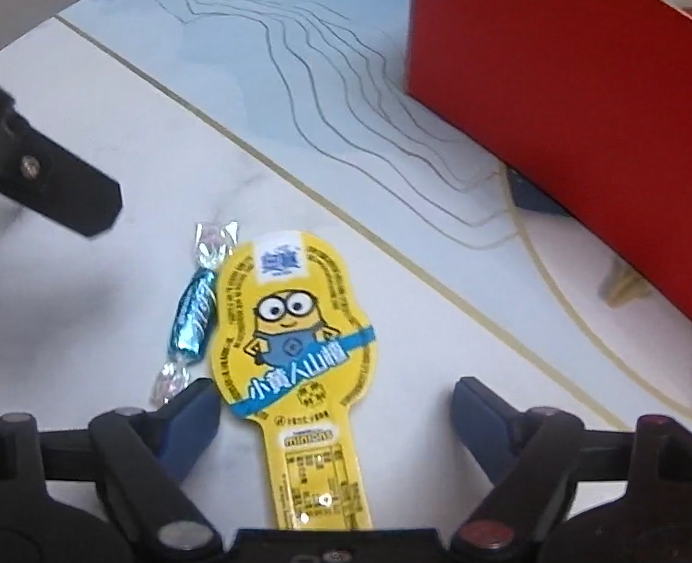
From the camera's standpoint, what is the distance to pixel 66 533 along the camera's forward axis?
52mm

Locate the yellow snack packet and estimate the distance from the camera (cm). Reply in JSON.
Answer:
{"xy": [297, 343], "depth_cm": 16.4}

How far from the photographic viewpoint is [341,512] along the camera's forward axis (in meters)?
0.137

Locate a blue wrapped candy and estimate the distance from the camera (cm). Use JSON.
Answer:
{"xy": [194, 317], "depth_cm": 17.4}

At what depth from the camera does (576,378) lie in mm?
169

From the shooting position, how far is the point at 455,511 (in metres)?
0.148

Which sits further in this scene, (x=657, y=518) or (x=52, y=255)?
(x=52, y=255)

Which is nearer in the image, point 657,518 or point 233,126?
point 657,518

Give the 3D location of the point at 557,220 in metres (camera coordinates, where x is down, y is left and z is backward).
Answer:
(-0.026, -0.090, -0.205)

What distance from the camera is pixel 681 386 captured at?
0.165 meters

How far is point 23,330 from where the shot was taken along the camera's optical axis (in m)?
0.180

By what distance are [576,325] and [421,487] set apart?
0.084 m

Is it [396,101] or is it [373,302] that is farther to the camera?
[396,101]

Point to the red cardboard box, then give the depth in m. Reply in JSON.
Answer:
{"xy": [626, 130], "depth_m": 0.154}

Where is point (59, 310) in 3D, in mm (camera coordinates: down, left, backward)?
(12, 115, -184)

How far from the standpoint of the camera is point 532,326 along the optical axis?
0.180 metres

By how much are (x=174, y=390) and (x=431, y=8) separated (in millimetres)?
180

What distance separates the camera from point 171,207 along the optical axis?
0.689 feet

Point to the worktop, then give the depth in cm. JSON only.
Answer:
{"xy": [6, 350], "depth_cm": 17.5}

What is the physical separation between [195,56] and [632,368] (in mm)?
272

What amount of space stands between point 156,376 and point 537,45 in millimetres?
181
